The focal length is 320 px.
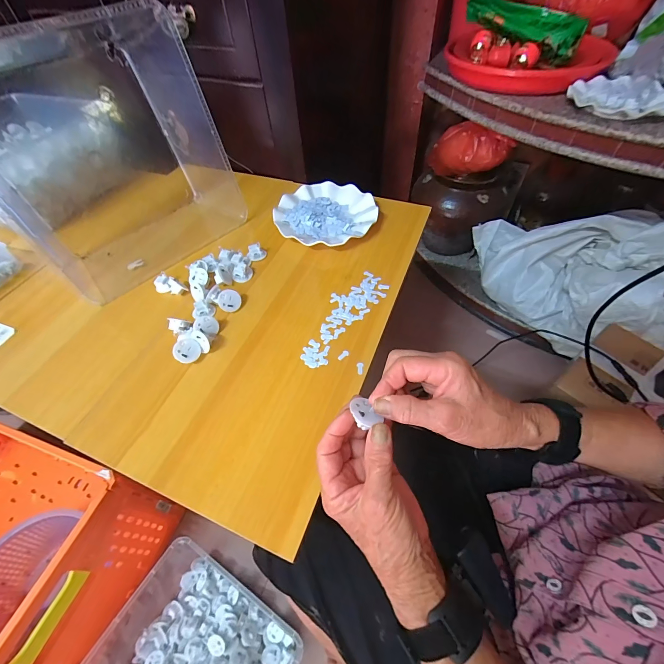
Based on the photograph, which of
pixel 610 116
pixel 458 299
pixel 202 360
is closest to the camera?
pixel 202 360

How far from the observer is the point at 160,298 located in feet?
1.664

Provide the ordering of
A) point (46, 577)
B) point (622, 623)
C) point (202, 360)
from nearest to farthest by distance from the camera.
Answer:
point (622, 623)
point (202, 360)
point (46, 577)

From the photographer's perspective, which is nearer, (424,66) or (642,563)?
(642,563)

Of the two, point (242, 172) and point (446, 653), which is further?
point (242, 172)

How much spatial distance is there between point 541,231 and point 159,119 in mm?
918

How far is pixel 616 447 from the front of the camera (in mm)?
286

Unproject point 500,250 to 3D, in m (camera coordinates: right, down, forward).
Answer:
(0.475, -0.229, 0.914)

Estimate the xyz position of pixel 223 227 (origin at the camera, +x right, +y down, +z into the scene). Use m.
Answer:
(-0.211, -0.203, 0.630)

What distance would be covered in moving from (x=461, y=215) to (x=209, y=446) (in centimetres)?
96.7

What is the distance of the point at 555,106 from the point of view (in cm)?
65.0

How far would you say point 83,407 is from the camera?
15.74 inches

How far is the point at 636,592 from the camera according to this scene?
234mm

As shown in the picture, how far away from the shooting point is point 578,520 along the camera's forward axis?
0.325 metres

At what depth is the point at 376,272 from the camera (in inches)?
20.41

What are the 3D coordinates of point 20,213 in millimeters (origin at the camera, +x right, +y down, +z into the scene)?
(-486, -185, 505)

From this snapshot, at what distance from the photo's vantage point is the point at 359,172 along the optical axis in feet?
3.868

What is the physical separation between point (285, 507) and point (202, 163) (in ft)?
2.626

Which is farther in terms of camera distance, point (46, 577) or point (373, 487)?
point (46, 577)

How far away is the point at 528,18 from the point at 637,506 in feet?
3.120

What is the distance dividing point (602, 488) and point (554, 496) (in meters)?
0.050

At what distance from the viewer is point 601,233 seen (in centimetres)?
83.4

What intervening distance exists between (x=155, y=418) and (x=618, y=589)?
45.3 centimetres
